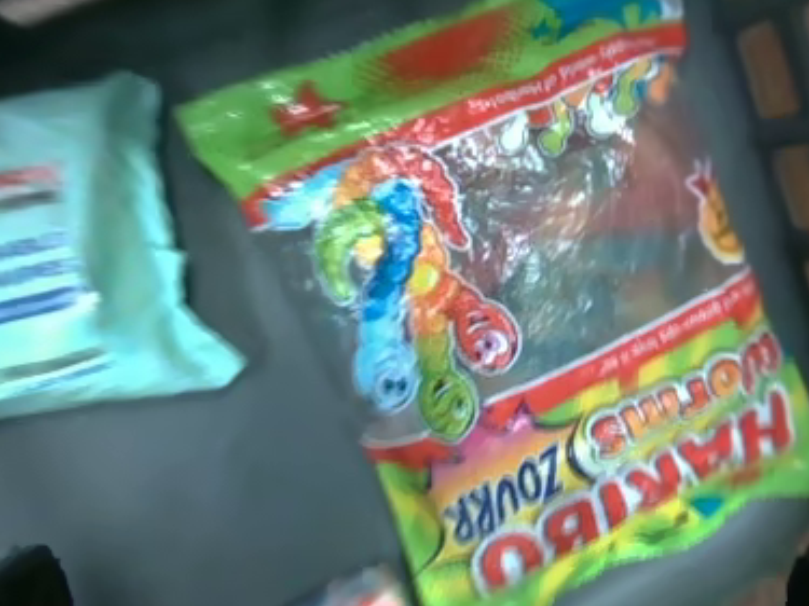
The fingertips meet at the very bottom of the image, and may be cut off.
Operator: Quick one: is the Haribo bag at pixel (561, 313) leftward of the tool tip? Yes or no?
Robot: no
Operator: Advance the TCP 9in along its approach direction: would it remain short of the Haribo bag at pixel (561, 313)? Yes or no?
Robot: no
